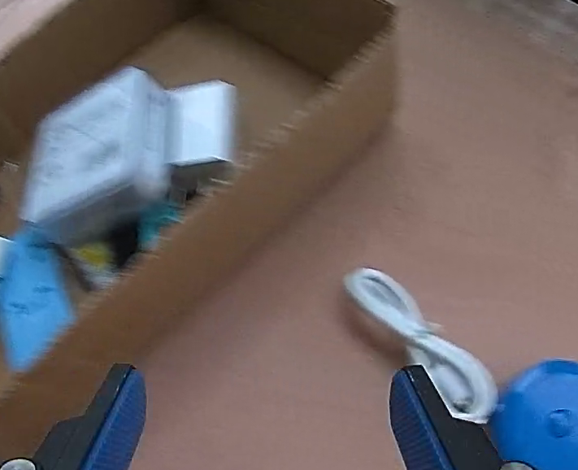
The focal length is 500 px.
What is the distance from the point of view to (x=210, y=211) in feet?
0.535

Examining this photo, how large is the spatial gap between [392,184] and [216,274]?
9.0cm

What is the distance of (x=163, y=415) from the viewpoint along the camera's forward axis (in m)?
0.194

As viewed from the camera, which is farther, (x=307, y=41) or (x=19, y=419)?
(x=307, y=41)

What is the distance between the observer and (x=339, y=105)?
18.2 centimetres

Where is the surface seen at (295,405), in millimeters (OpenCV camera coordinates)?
(3, 66, 188)

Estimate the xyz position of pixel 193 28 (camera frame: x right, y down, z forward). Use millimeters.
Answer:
(-59, -130, 294)

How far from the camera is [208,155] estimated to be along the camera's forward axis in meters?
0.210

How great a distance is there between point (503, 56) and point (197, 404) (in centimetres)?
24.1

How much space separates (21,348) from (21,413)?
0.173 feet

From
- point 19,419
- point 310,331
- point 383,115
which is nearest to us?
point 19,419

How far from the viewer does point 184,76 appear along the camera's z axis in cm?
27.4

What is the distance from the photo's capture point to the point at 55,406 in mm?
170

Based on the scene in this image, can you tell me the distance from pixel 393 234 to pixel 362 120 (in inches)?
2.00

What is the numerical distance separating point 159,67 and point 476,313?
22.1 centimetres

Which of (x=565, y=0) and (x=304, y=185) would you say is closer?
(x=304, y=185)

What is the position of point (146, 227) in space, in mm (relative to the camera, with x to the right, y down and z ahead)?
(-60, -3, 208)

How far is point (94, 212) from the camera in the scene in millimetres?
196

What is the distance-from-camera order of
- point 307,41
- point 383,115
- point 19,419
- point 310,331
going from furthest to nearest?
point 307,41, point 383,115, point 310,331, point 19,419

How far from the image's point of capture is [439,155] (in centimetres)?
23.0

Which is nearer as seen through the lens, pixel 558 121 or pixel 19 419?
pixel 19 419

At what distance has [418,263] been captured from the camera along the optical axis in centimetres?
20.7

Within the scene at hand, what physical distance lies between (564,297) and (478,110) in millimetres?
105
